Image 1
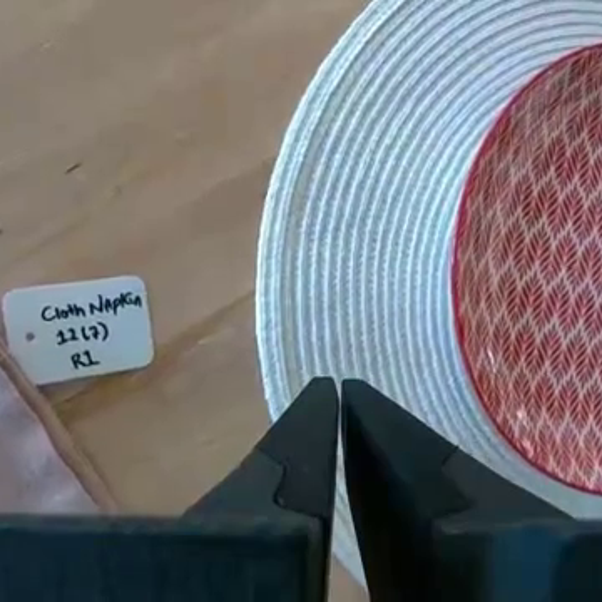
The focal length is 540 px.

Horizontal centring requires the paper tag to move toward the right.
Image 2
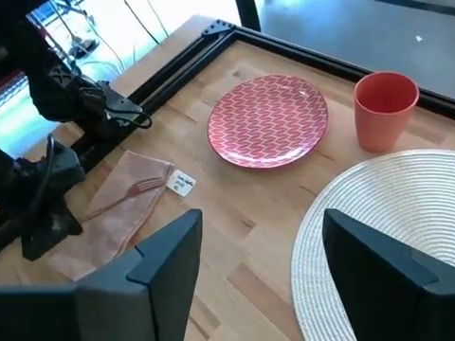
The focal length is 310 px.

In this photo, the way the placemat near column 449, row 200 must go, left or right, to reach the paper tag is left.
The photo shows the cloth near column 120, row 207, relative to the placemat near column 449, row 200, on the left.
